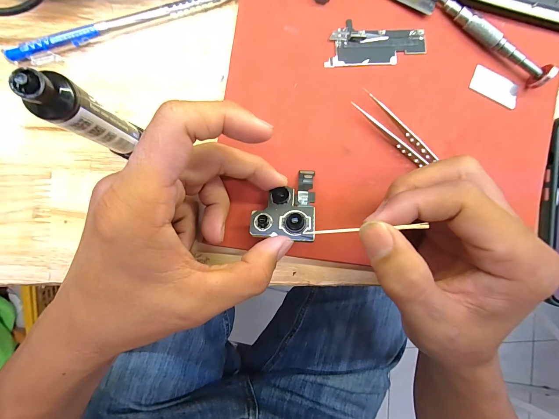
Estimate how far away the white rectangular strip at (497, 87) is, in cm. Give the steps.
Opposite edges: (472, 75), (516, 98)
Actual size ≈ 3.7 cm
Size in the image = √((516 - 472)² + (98 - 75)²) = 50 px
Focal length ≈ 270 px
Depth = focal length · actual size / size in the image = 270 · 3.7 / 50 = 20.0 cm
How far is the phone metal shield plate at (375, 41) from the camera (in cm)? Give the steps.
Opposite edges: (328, 39), (424, 35)
Actual size ≈ 6.6 cm
Size in the image = √((424 - 328)² + (39 - 35)²) = 96 px
Depth = focal length · actual size / size in the image = 270 · 6.6 / 96 = 18.6 cm
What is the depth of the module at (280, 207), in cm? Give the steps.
Opposite edges: (301, 170), (301, 242)
Actual size ≈ 4.5 cm
Size in the image = 242 - 170 = 72 px
Depth = focal length · actual size / size in the image = 270 · 4.5 / 72 = 16.9 cm
